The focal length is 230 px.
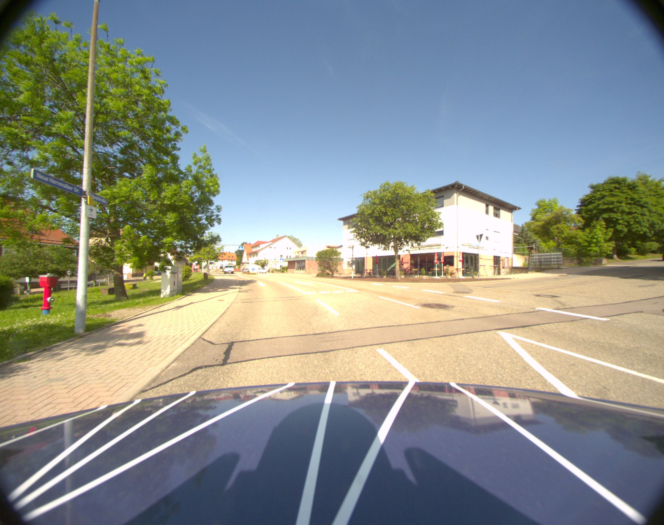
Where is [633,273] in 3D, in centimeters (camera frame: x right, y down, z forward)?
(2435, 67, 1889)

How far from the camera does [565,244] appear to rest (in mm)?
31435

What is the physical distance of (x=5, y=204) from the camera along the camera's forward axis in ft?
25.4

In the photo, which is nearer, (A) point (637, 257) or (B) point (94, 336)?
(B) point (94, 336)

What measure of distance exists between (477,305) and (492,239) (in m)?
21.3

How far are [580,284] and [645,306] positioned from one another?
7259 mm

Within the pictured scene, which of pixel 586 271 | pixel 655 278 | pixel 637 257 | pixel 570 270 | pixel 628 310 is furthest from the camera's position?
pixel 637 257

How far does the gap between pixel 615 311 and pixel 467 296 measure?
466 centimetres

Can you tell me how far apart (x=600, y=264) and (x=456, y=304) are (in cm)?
2989

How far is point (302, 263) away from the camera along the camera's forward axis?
50.1 meters

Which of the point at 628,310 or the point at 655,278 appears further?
the point at 655,278

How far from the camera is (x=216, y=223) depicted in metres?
15.0

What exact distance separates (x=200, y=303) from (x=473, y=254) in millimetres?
24685

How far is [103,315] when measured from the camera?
25.5 ft

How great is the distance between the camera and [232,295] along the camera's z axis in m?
12.4

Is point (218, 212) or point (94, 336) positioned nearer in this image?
point (94, 336)

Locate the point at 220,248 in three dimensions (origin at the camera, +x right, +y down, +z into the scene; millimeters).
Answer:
(-17139, -2603, 35490)

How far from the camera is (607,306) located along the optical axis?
28.2 feet

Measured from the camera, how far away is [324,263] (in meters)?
30.8

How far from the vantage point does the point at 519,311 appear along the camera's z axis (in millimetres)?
8187

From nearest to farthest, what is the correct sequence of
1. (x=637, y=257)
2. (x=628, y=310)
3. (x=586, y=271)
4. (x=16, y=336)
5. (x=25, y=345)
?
(x=25, y=345)
(x=16, y=336)
(x=628, y=310)
(x=586, y=271)
(x=637, y=257)

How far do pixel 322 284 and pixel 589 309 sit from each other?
14.6 meters

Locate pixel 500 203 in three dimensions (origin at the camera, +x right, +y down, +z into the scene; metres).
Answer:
(19.53, -7.14, 27.31)
